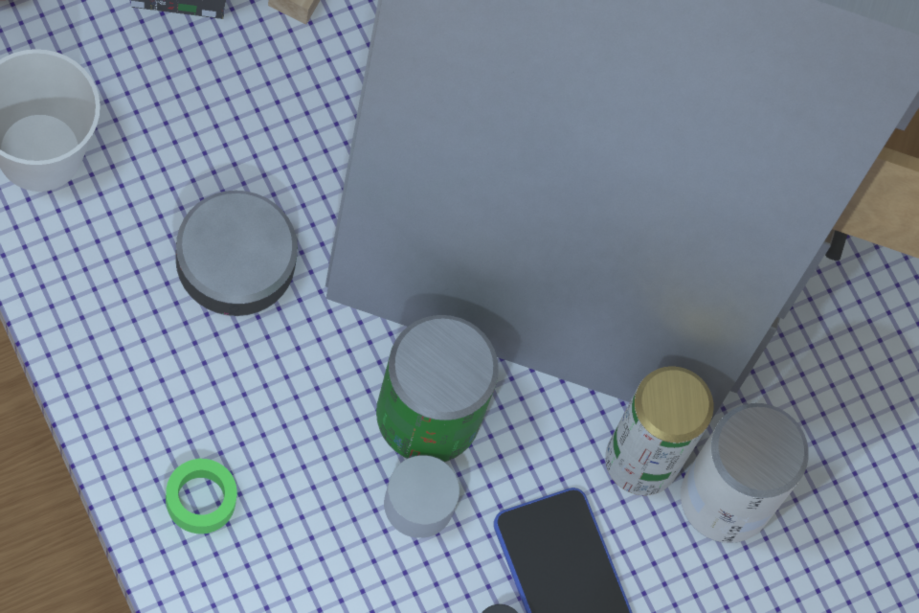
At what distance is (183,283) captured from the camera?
6.616 ft

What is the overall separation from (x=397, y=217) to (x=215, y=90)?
0.279 meters

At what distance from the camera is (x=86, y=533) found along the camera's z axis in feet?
9.055

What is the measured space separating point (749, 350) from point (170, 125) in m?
0.469

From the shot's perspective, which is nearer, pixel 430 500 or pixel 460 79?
pixel 460 79

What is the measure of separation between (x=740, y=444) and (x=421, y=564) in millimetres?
241

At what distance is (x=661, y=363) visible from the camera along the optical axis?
1.946 meters

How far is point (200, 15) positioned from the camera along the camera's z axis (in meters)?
2.098

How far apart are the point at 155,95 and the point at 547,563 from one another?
44.4cm

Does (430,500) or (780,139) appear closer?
(780,139)

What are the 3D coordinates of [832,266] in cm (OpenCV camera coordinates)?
(27.2, -2.9, 208.6)

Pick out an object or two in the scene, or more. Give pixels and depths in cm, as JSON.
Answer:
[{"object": "cylinder", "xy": [421, 496], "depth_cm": 195.5}]

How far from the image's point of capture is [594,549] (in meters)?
1.985

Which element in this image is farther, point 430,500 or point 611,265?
point 430,500

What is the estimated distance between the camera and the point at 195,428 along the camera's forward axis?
1992mm

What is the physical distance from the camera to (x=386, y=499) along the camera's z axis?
6.463 feet

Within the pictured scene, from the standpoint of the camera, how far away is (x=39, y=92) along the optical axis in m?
2.030

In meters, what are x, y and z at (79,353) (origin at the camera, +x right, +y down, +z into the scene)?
(-0.265, 0.033, 2.001)
